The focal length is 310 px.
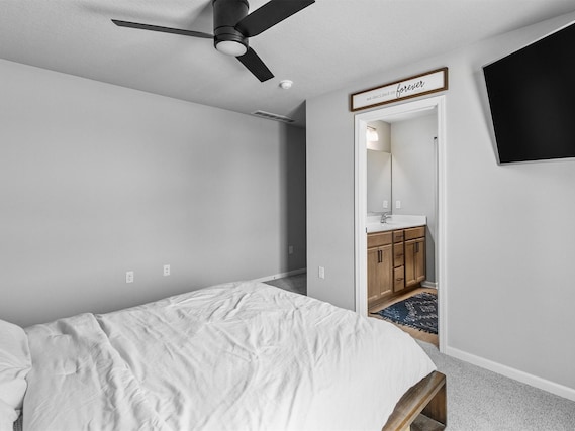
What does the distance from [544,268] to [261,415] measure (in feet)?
7.06

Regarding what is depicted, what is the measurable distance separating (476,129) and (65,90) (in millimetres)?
3661

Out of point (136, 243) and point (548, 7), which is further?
point (136, 243)

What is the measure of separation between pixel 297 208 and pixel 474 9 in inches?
137

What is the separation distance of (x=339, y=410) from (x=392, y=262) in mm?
2918

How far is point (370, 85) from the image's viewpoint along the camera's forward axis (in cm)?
304

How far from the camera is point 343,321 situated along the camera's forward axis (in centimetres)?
168

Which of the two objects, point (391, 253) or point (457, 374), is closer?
point (457, 374)

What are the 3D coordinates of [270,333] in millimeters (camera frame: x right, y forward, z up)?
(-86, 1557, -595)

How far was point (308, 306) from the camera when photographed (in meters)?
1.91

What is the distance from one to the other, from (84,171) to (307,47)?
2434mm

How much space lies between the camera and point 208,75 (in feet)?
9.86

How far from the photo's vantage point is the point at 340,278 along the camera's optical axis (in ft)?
11.2

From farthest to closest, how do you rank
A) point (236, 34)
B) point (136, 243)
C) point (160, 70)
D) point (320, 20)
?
point (136, 243) > point (160, 70) > point (320, 20) > point (236, 34)

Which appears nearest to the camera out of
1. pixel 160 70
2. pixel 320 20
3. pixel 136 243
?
pixel 320 20

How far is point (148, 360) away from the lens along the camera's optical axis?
51.4 inches

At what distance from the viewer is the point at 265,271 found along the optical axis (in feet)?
15.3

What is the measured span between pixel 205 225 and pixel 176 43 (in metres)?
2.16

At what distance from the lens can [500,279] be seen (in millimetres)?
2272

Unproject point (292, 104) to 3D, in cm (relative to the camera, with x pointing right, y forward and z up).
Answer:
(6, 386, 139)

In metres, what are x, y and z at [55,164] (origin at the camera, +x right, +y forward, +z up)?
(-2.18, 2.93, 0.48)

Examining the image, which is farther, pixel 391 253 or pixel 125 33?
pixel 391 253

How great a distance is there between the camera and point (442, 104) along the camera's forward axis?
8.34 ft
